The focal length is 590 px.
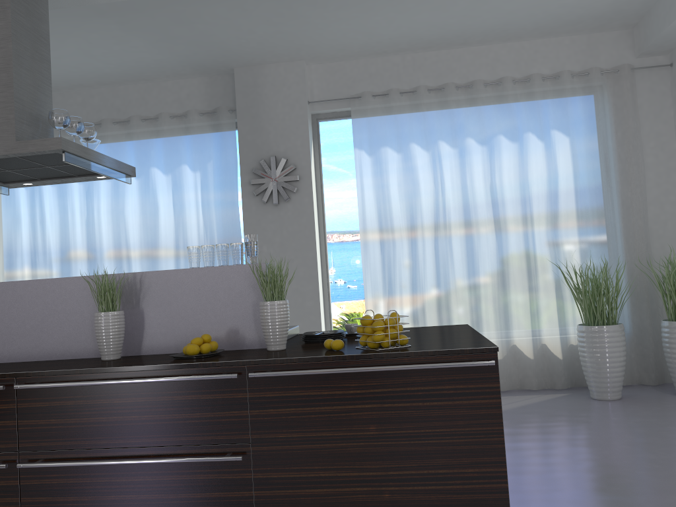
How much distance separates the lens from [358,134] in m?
6.06

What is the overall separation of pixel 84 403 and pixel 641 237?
5116mm

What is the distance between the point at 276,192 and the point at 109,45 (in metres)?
2.05

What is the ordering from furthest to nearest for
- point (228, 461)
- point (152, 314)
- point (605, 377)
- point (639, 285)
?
point (639, 285), point (605, 377), point (152, 314), point (228, 461)

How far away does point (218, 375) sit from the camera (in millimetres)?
2552

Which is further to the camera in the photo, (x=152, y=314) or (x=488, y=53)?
(x=488, y=53)

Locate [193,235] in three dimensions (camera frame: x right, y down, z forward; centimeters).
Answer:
(-153, -19, 620)

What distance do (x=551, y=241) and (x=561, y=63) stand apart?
1822 mm

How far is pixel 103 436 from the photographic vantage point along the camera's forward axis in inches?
104

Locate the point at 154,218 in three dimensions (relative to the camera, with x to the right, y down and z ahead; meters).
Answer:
(-1.97, -0.38, 6.28)

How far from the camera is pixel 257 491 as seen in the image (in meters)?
2.56

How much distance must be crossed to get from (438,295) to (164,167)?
3177 millimetres

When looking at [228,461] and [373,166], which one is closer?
[228,461]

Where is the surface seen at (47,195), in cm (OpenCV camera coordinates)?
(-318, -64, 642)

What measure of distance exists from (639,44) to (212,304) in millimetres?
5010

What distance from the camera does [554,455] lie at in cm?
368

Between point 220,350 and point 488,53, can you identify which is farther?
point 488,53

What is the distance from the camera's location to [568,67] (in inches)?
232

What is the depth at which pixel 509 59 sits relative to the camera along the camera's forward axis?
5964 millimetres

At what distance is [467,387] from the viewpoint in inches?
97.2

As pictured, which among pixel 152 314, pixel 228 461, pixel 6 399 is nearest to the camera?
pixel 228 461

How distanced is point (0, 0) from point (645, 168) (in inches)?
219

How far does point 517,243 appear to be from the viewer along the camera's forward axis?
228 inches
